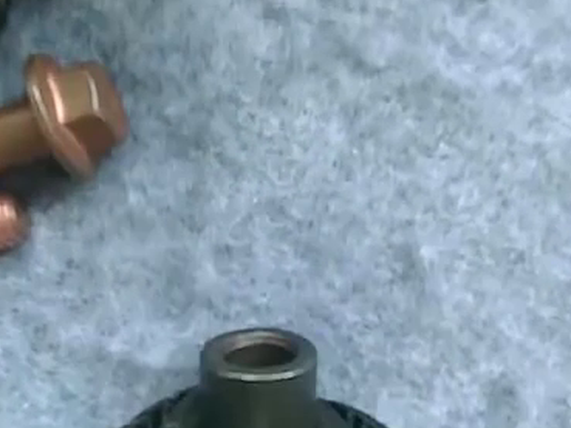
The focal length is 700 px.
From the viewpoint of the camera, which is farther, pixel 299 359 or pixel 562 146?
pixel 562 146

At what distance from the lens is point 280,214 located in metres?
0.139

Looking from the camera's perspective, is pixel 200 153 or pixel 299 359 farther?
pixel 200 153

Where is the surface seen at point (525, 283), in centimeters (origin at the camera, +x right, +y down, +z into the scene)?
(4.7, 1.4, 13.6)

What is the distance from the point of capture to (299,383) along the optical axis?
0.346ft

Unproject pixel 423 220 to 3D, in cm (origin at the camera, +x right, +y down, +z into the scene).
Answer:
(2.7, 0.1, 13.8)

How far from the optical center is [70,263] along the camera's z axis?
5.50 inches

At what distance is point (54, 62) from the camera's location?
0.129 metres

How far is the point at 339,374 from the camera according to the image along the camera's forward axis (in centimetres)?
13.5

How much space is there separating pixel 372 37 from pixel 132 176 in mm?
54

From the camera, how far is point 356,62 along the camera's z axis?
0.461ft

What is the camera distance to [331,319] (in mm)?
136

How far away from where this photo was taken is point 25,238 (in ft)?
0.457

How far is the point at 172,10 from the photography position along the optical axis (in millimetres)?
142

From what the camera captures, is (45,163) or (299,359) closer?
(299,359)

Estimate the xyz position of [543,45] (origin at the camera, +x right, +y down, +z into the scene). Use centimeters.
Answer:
(5.1, -3.3, 13.9)

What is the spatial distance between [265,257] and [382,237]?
0.023 metres

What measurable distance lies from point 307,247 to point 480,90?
4.6cm

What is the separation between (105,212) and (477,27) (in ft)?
0.267

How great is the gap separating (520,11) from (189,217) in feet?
0.251
